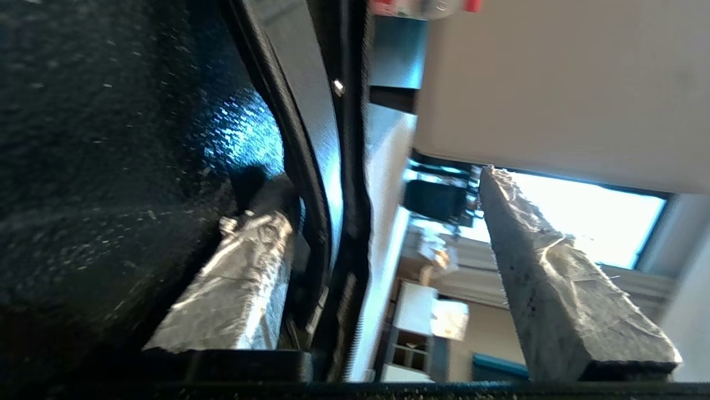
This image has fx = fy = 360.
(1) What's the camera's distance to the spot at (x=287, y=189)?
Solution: 5.5 inches
